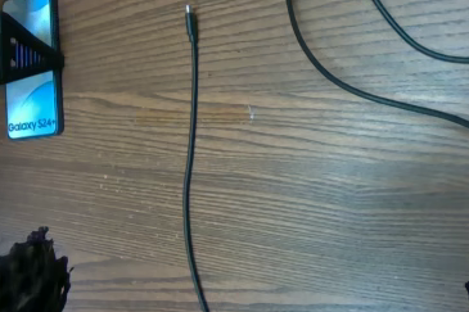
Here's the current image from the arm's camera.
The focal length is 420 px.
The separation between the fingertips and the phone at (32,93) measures 43 centimetres.
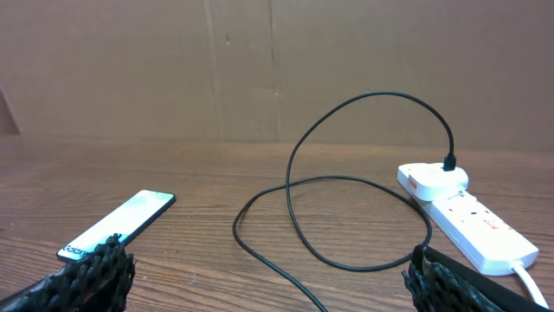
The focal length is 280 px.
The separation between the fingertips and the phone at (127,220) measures 39 centimetres.
